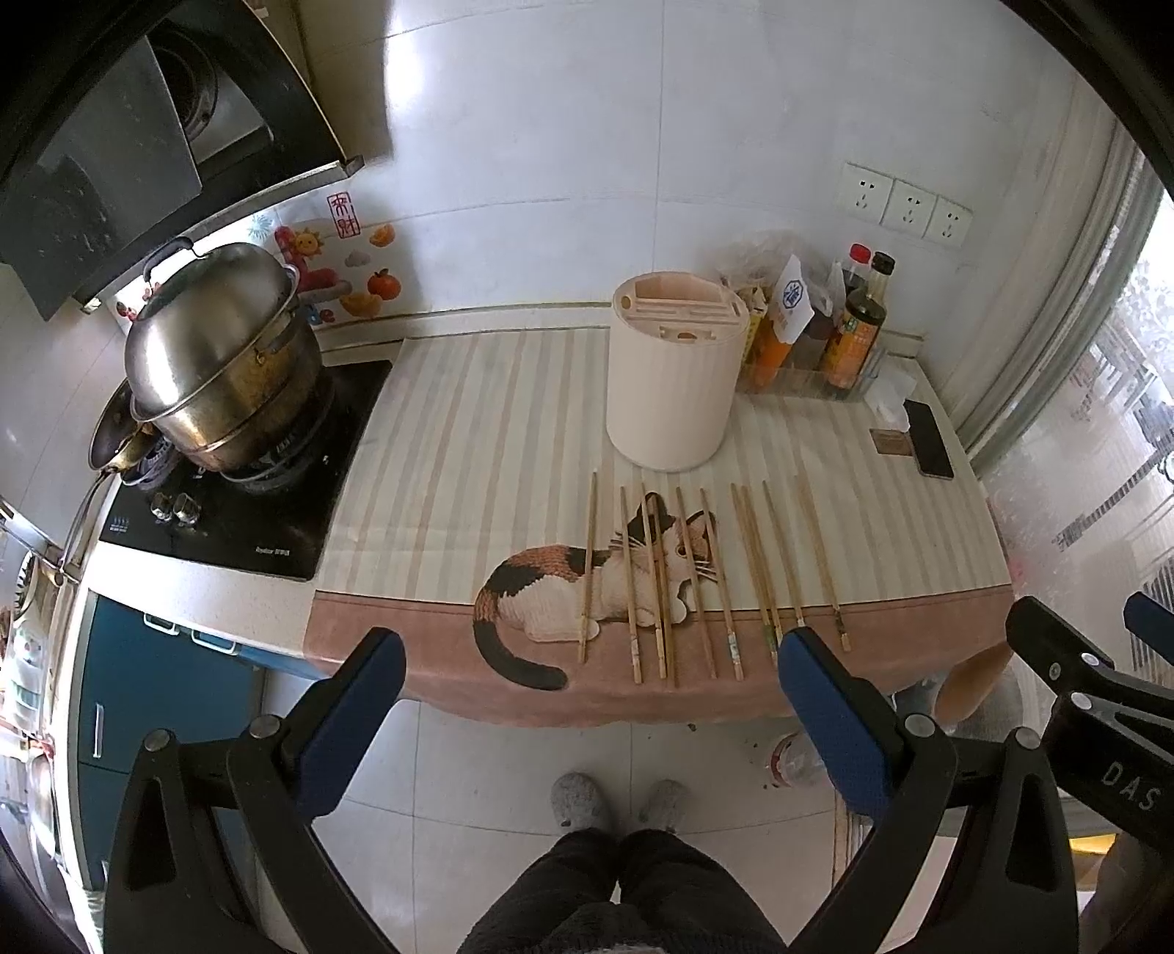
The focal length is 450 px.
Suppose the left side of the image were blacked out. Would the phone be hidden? no
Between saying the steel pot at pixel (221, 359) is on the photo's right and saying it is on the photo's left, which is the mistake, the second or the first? the first
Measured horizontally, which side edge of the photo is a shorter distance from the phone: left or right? right
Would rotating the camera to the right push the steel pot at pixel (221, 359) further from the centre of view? yes
